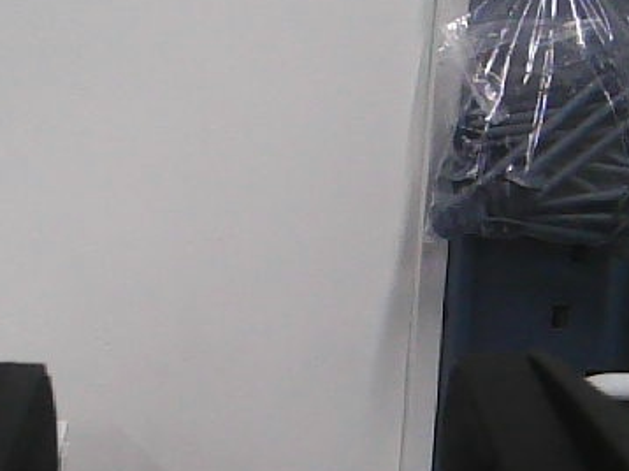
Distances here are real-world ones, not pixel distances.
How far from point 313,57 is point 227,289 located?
0.688 feet

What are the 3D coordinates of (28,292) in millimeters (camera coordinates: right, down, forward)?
(-240, 49, 729)

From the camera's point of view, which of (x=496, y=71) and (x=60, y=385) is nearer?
(x=496, y=71)

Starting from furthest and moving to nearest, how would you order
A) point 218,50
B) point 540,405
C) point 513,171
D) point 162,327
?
point 162,327
point 218,50
point 513,171
point 540,405

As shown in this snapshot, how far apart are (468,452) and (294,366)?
67.4 centimetres

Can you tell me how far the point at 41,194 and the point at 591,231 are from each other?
1.435 feet

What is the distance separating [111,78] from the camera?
27.48 inches

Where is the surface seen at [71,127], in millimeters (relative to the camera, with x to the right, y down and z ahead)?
(-199, -88, 703)

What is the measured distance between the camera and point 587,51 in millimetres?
676

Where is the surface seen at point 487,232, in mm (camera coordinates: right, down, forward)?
(130, -2, 669)

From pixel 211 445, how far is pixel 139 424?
0.066 meters

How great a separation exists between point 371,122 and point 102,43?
23.1cm

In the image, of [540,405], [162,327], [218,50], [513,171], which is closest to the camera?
[540,405]

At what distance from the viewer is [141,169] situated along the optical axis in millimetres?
717

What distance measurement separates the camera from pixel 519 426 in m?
0.099

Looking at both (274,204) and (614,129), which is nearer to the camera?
(614,129)

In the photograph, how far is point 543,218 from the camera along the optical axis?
26.43 inches

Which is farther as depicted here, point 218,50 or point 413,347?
point 413,347

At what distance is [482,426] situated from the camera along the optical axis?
0.100m

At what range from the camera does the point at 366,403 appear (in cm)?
78.8

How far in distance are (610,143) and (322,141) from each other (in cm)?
22.2

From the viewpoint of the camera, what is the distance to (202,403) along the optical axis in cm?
76.9

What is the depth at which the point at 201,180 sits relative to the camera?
726mm
